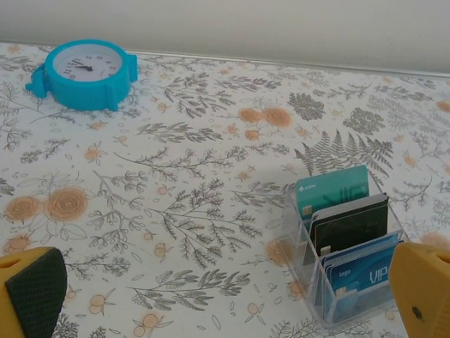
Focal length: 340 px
If the camera-carrying gripper advances 0.27 m, do the fingertips stop short of the point even with the blue credit card seen at 358,274? (Y/N) Answer: N
If the robot picked up the blue credit card seen at 358,274 and carried it over to the flowered table cloth seen at 157,196, would it move up or down in the image? Answer: up
To head to the card stand seen at 336,311, should the teal card seen at 319,192 move down or up in the image? Answer: down
For the teal card seen at 319,192, the stationary target, which direction must the flowered table cloth seen at 157,196 be moved horizontally in the image? Answer: right
gripper close to the card stand seen at 336,311: should it move right or left to line up? Answer: right
Should the gripper move right or left so that it ends up closer to the blue credit card seen at 358,274? Answer: right
